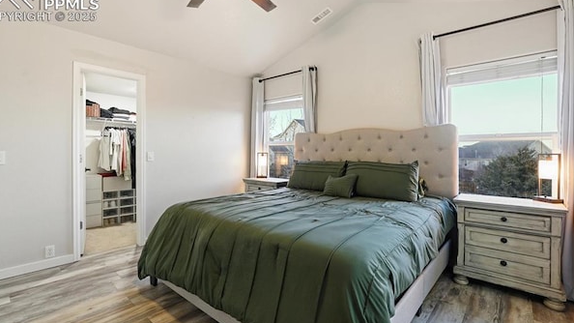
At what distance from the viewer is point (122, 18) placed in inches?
115

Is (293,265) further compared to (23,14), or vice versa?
(23,14)

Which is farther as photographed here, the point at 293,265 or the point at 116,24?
the point at 116,24

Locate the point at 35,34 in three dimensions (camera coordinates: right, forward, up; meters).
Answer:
(-2.52, 2.70, 1.27)

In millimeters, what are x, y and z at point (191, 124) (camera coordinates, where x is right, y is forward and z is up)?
(-1406, 3986, 547)

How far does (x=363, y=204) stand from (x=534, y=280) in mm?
1411

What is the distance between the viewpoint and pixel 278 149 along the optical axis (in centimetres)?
470

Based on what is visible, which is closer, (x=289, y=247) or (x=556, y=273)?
(x=289, y=247)

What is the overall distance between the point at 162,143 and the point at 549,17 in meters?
4.34

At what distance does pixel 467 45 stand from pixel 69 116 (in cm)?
430

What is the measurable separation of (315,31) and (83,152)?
338cm

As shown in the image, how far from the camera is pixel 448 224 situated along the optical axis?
242cm

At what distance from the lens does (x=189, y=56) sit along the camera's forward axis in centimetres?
381

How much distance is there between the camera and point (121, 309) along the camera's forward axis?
6.60 ft

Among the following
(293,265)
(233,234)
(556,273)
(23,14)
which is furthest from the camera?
(23,14)

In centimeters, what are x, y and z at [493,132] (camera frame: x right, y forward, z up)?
(213, 279, 30)

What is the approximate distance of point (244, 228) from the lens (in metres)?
1.66

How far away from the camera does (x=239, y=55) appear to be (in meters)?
4.08

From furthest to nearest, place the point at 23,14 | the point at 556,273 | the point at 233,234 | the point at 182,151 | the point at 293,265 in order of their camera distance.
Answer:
the point at 182,151 → the point at 23,14 → the point at 556,273 → the point at 233,234 → the point at 293,265

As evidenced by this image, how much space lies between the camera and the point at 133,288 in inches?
92.2

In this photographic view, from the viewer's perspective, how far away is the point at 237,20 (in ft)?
11.1

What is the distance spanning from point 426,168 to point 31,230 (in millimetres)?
4162

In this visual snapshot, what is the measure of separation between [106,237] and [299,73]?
368 centimetres
